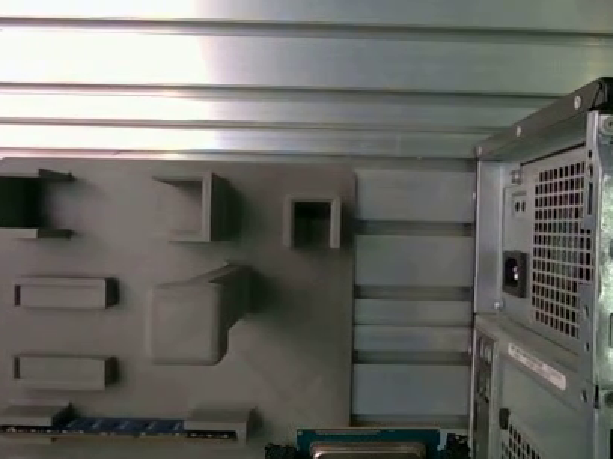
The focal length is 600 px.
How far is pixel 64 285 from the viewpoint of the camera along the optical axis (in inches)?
13.90

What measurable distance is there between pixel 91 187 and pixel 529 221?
25.3 cm

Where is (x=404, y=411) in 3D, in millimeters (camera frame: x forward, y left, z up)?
(363, -60, -112)

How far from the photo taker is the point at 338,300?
360 mm

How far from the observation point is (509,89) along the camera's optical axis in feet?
1.181

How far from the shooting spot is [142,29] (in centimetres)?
36.9

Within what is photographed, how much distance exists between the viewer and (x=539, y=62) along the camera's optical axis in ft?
1.179

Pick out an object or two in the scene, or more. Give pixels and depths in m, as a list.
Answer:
- grey holder plate (125, 319): 0.362 m
- computer case (562, 244): 0.255 m

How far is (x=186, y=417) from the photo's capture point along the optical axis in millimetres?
361

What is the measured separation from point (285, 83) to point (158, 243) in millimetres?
123

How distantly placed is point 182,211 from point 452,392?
198 mm

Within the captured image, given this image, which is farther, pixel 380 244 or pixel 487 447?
pixel 380 244

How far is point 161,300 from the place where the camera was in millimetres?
222

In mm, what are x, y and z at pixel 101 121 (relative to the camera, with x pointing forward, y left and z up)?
(371, 125, 66)

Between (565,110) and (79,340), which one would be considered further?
(79,340)

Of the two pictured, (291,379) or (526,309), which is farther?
(291,379)

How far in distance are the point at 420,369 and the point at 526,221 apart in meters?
0.115

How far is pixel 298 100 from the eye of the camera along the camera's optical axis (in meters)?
0.365
